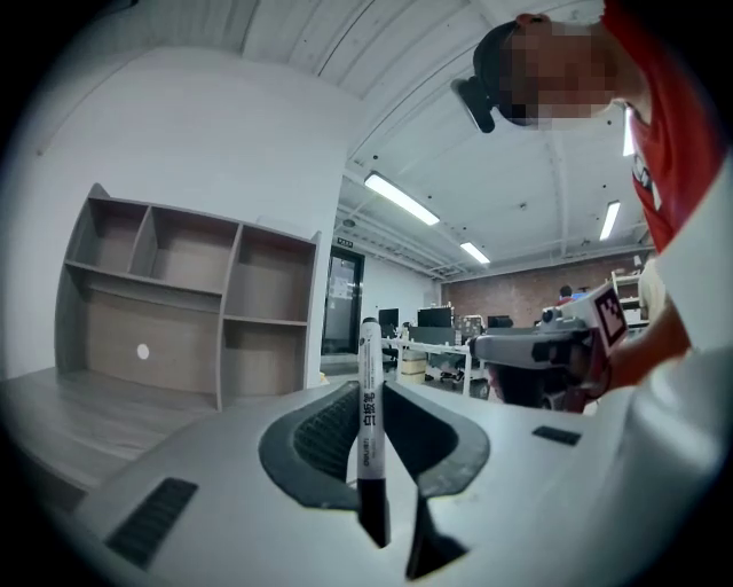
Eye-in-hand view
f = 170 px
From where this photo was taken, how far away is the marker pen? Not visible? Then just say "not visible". The camera is 10.0 centimetres from the marker pen.
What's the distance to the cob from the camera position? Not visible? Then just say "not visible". not visible
